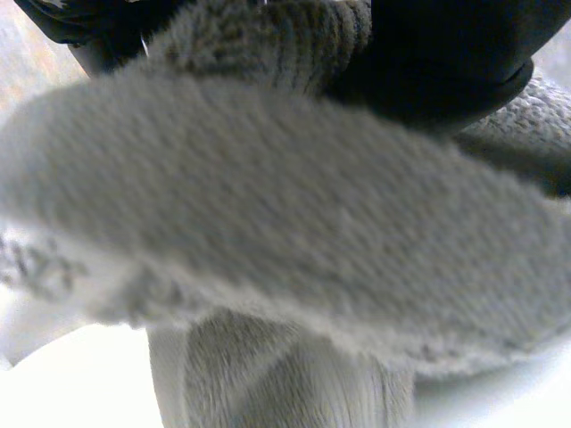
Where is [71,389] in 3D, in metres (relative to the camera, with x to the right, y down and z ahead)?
(-0.290, 0.233, 0.469)

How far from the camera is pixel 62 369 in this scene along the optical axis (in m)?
0.528

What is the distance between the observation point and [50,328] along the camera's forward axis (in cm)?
62.7

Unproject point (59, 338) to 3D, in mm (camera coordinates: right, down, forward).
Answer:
(-414, 222, 632)

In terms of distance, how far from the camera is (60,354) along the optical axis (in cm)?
57.8

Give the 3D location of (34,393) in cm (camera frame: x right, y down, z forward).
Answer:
(-35.7, 25.0, 49.2)

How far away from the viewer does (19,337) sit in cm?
61.3

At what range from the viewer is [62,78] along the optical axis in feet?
1.814

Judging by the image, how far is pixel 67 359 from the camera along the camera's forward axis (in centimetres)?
55.1

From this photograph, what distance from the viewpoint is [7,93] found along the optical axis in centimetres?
53.6

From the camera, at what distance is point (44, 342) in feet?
2.059

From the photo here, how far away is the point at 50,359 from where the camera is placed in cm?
57.0
